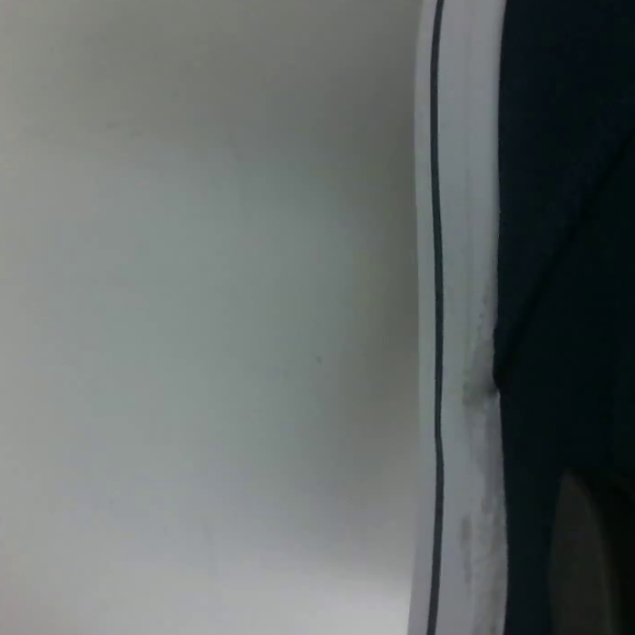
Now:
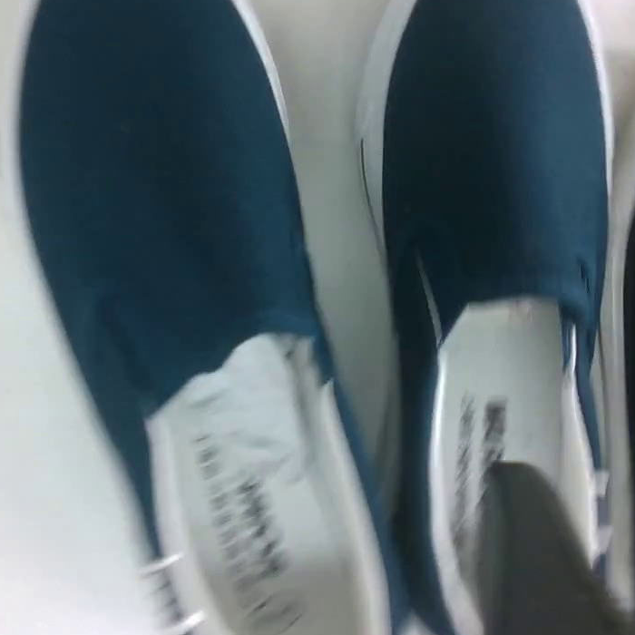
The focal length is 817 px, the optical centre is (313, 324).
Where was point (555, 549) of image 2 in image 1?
on the gripper
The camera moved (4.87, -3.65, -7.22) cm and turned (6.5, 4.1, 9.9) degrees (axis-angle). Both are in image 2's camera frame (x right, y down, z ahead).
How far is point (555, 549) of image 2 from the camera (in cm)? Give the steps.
Same point in image 1: it moves with the camera, so can't triangulate
Depth by eye ≈ 9.3 cm
